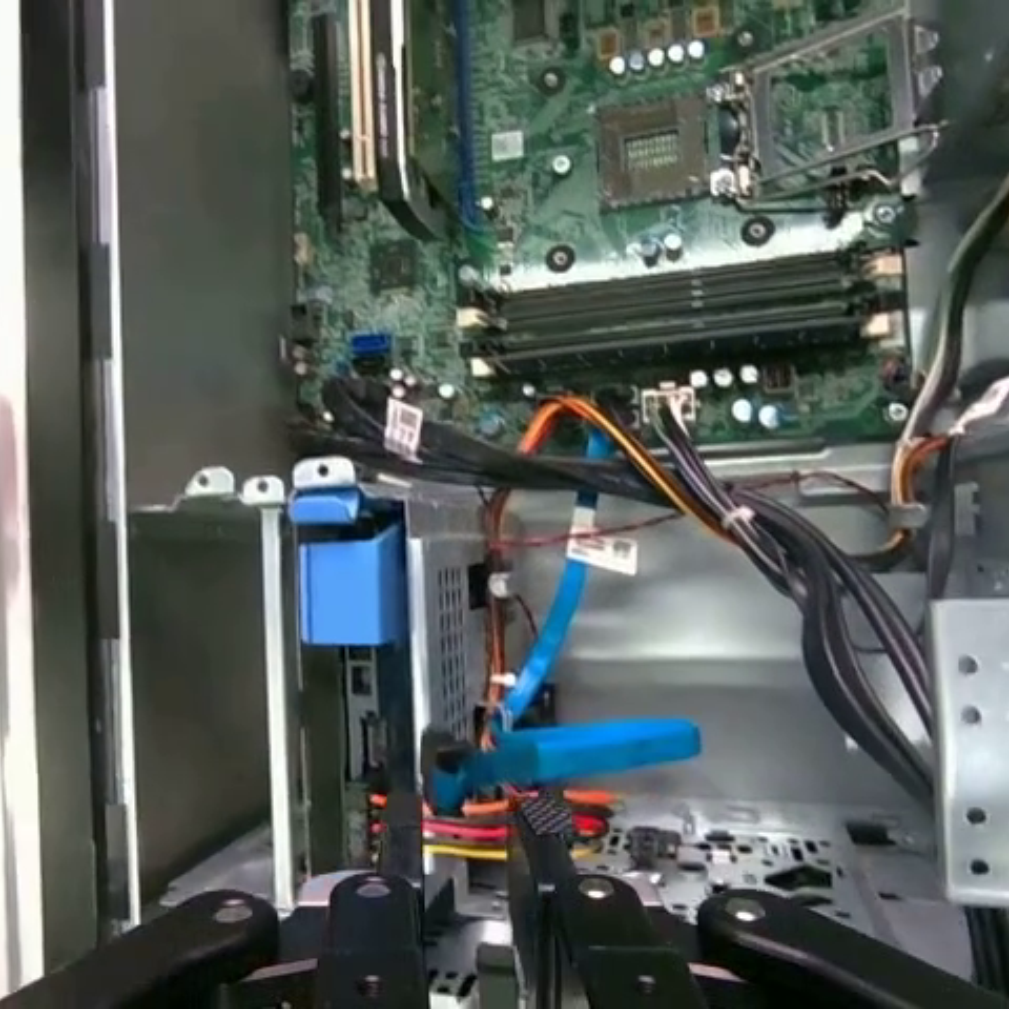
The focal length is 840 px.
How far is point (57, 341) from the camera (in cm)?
22.5
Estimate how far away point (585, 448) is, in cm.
32.8
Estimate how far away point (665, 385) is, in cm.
30.5
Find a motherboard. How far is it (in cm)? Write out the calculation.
Pixel: (623, 204)
Opposite edges: (296, 217), (910, 224)
Apparent size = sqrt((910 - 296)^2 + (224 - 217)^2) = 614 px
True size: about 24.8 cm
Distance = focal length * true size / apparent size = 840 * 24.8 / 614 = 33.9 cm
